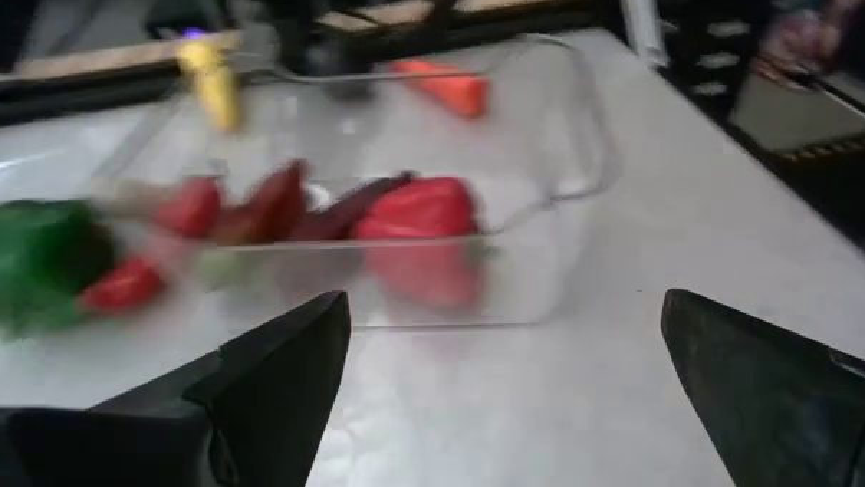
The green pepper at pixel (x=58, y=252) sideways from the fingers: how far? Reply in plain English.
The side offset from the fingertips to the green pepper at pixel (x=58, y=252) works out to 255 mm left.
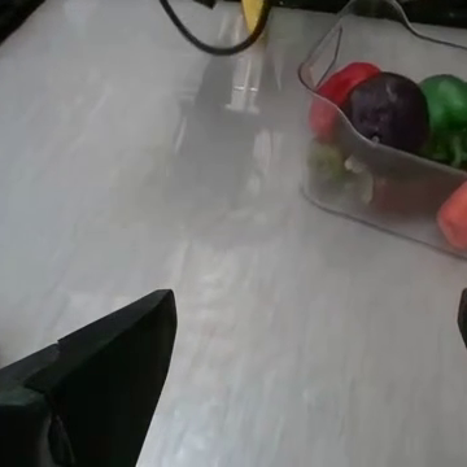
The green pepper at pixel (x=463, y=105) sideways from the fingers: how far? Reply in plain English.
The side offset from the fingertips to the green pepper at pixel (x=463, y=105) works out to 131 mm right.
